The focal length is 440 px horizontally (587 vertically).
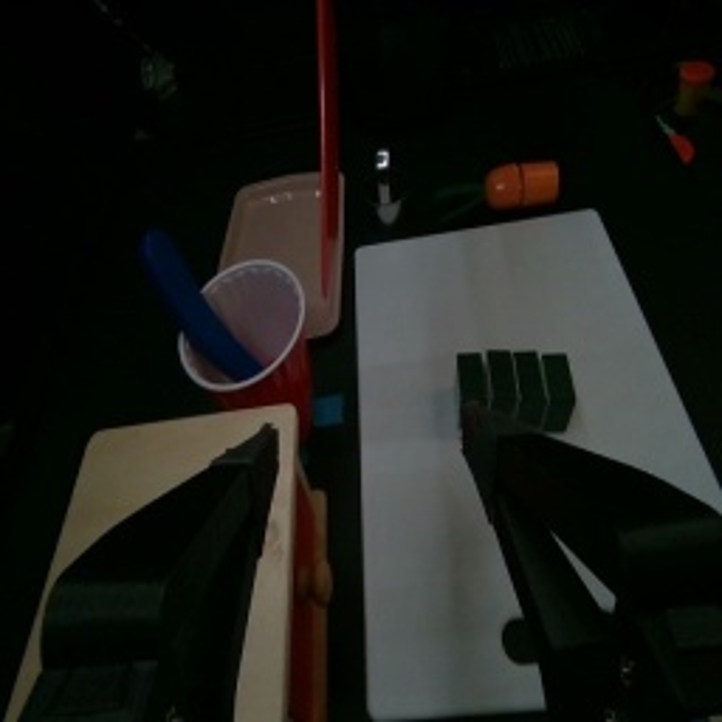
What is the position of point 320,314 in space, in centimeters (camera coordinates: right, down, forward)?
(-4.3, -3.8, 44.7)

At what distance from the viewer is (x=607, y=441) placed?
34.7cm

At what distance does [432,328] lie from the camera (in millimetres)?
421

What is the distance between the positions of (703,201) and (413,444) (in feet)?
1.206

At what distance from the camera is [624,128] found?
1.727ft

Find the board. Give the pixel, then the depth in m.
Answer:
(503, 294), 0.429 m

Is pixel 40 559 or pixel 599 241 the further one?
pixel 599 241

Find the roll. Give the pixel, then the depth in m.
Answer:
(514, 387), 0.338 m

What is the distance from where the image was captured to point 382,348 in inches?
16.45

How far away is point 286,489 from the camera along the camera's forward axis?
0.258m

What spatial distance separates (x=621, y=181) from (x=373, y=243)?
0.279m

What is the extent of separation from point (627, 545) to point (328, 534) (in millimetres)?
287

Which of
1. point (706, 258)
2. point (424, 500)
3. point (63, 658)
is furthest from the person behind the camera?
point (706, 258)

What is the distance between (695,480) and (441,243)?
0.896ft

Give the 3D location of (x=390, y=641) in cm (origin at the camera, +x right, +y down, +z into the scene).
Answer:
(1.9, 14.2, 30.1)

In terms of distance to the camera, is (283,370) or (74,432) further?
(74,432)

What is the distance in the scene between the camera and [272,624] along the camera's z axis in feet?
0.724

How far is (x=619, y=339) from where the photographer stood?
0.388 meters

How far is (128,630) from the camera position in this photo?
68 mm
